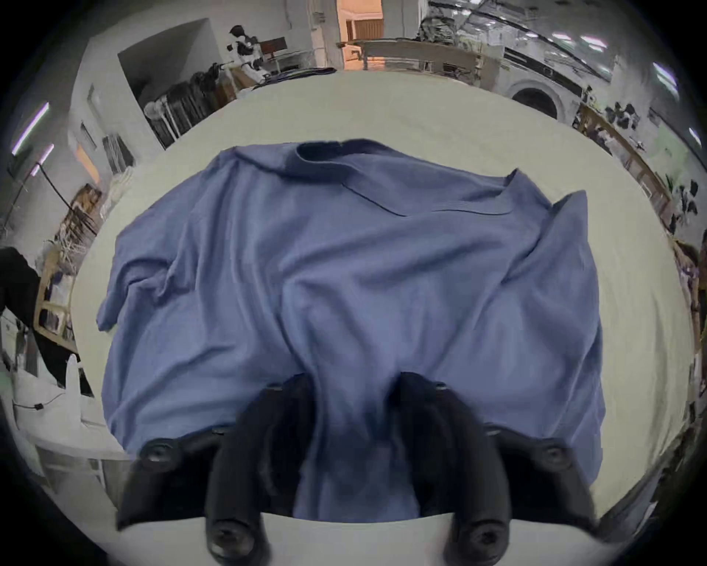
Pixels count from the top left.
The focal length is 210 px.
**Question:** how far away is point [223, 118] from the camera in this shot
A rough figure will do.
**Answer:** 13 in

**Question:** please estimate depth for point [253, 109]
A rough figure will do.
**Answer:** 13 in

